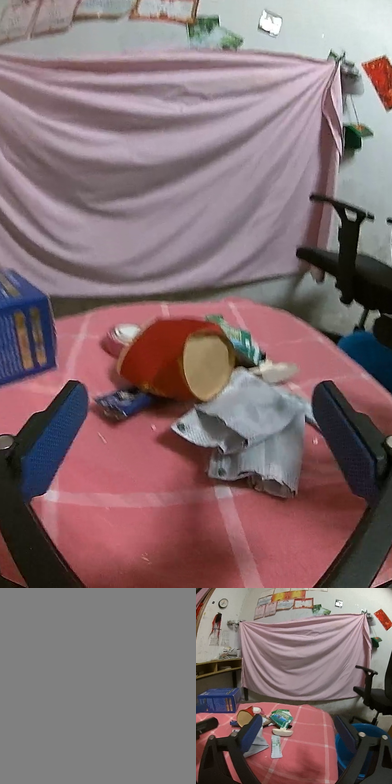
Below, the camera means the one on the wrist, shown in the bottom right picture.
d_depth(the green pouch at (x=281, y=717), the white scoop at (x=283, y=733)): 0.07 metres
sensor-to-flat sachet at (x=276, y=746) distance: 0.17 metres
range the white scoop at (x=283, y=733) to pixel (x=240, y=663): 1.30 metres
extra camera distance pixel (x=310, y=691) compared to pixel (x=270, y=733): 0.87 metres
